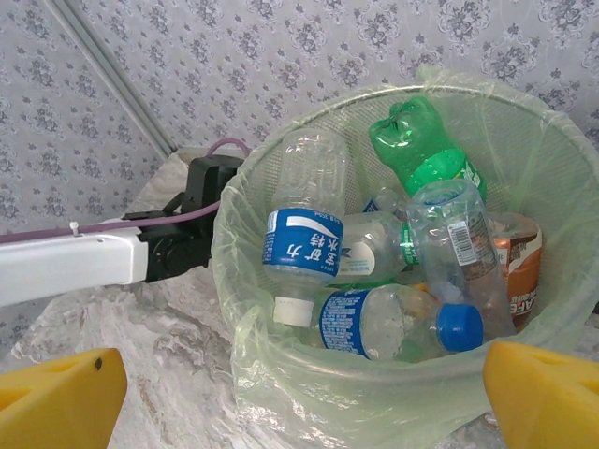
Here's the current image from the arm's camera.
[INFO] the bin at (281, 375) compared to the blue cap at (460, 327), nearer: bin
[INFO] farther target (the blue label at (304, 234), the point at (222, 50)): point at (222, 50)
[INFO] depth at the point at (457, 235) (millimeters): 233
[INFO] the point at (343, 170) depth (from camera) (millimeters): 308
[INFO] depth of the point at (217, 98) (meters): 0.772
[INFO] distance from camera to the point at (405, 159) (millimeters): 311
